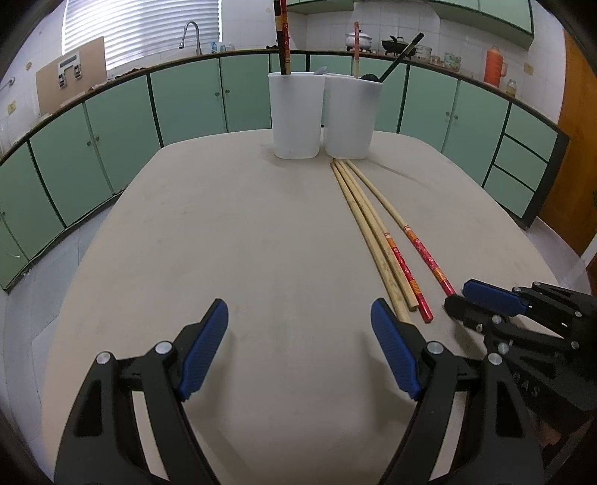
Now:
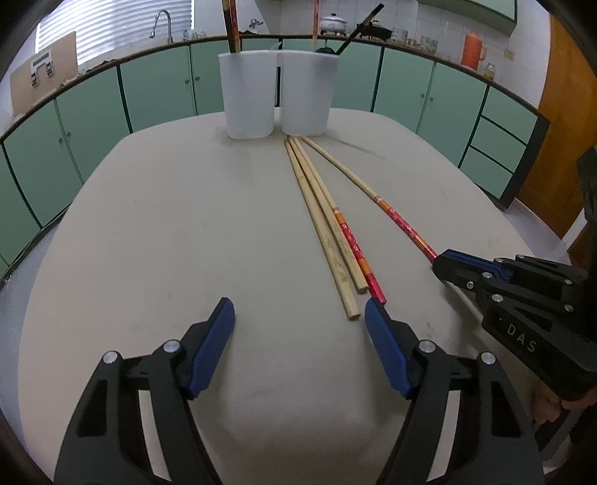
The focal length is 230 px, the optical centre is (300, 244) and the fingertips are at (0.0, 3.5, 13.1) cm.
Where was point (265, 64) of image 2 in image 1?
[314, 87]
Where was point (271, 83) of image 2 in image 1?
[319, 105]
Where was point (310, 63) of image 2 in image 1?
[356, 88]
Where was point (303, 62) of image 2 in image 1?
[349, 88]
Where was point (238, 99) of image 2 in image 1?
[287, 119]
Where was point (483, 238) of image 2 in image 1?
[510, 260]
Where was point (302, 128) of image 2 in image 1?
[347, 151]
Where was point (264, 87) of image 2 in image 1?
[312, 109]
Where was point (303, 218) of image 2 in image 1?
[355, 240]
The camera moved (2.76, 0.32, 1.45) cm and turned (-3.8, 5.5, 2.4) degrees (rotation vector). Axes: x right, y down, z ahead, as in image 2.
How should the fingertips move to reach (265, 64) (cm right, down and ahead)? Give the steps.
Same point in image 1: (314, 87)
Lens distortion: too large to triangulate
Depth by eye ≈ 20.3 cm
Right of the camera ≈ -4.0 cm
Down from the camera ≈ -20.8 cm
From the fingertips = (right, down, depth) − fingertips = (-4.0, -20.8, 20.3) − (0.0, 3.5, 13.1) = (-4.0, -24.3, 7.2) cm
Between the fingers? no
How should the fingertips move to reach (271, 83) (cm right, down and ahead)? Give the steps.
Same point in image 1: (319, 105)
Lens distortion: too large to triangulate
Depth by eye ≈ 22.9 cm
Right of the camera ≈ -3.5 cm
Down from the camera ≈ -19.7 cm
From the fingertips = (right, down, depth) − fingertips = (-3.5, -19.7, 22.9) − (0.0, 3.5, 13.1) = (-3.5, -23.2, 9.8) cm
Between the fingers? no
